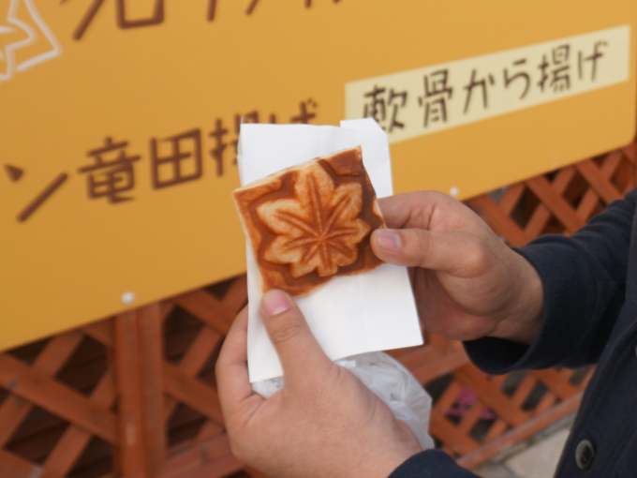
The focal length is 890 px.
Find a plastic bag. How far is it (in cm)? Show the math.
Location: (383, 387)
Edge pixels: (256, 381), (430, 402)
Size in the image = √((430 − 256)² + (402 − 381)²) = 175 px
Physical size ≈ 9.8 cm
Distance from the camera = focal length × physical size / size in the image = 890 × 9.8 / 175 = 49.8 cm
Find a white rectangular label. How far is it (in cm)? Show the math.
Location: (491, 83)
Edge pixels: (348, 114), (629, 52)
Size in the image = √((629 − 348)² + (114 − 52)²) = 288 px
Physical size ≈ 24.9 cm
Distance from the camera = focal length × physical size / size in the image = 890 × 24.9 / 288 = 76.9 cm
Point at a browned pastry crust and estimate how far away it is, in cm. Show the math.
Location: (311, 223)
Edge pixels: (257, 264), (369, 180)
Size in the image = √((369 − 257)² + (264 − 180)²) = 140 px
Physical size ≈ 7.4 cm
Distance from the camera = focal length × physical size / size in the image = 890 × 7.4 / 140 = 47.0 cm
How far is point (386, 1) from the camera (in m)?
0.691
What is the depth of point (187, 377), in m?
0.719
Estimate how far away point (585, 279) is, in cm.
54.3
